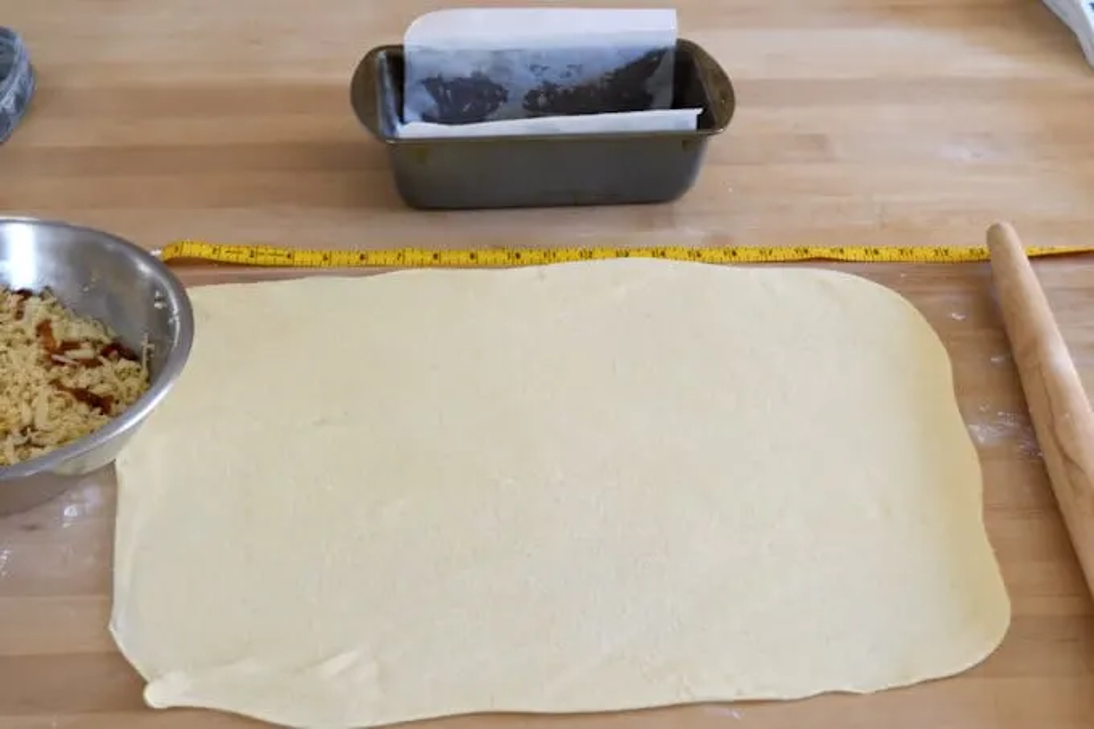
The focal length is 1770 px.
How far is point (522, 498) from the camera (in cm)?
106.3
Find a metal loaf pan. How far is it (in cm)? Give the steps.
Position in the image: (542, 155)
Edges: (388, 148), (726, 126)
Apparent span = √((726 − 388)² + (148 − 126)²) = 339 px
Real span ≈ 23.5 cm
Depth = focal length × real span / apparent span = 1770 × 23.5 / 339 = 122.7 cm
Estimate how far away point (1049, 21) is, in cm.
146.6
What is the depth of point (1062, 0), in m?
1.454
